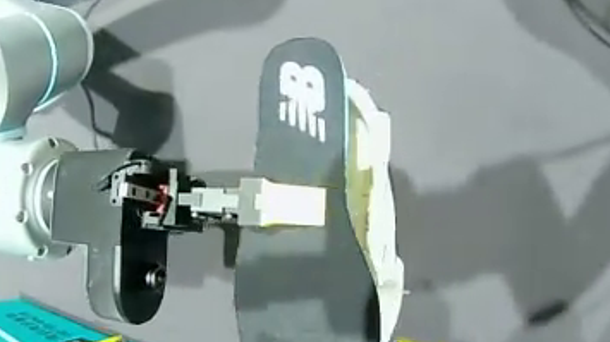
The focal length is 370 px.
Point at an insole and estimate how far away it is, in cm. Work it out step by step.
Location: (305, 286)
Endpoints: (239, 248), (353, 231)
Size in pixels = sqrt((353 - 239)**2 + (248 - 231)**2) = 115 px
Real size ~ 6.9 cm
Depth = focal length * real size / size in pixels = 370 * 6.9 / 115 = 22.2 cm
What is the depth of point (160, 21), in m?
0.510
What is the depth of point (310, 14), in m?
0.437
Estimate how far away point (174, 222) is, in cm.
20.7
